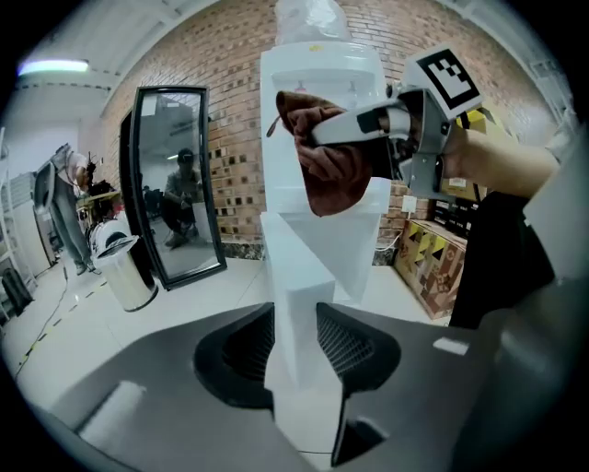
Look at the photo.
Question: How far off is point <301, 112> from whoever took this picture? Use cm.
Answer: approx. 11.5 cm

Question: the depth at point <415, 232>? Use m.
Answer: approx. 0.532 m

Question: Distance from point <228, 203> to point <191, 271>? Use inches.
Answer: approx. 18.0 in

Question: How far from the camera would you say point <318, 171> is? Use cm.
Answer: approx. 14.0 cm

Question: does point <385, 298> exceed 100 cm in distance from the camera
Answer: no

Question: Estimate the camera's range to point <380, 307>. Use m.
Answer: approx. 0.485 m

